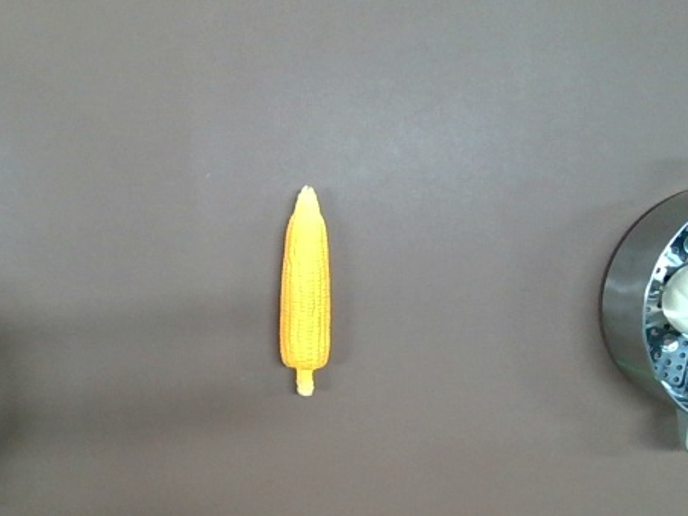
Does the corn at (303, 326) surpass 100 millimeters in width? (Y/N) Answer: N
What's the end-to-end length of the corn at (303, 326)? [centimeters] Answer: 20.9 centimeters
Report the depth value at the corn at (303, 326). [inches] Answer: 22.8 inches
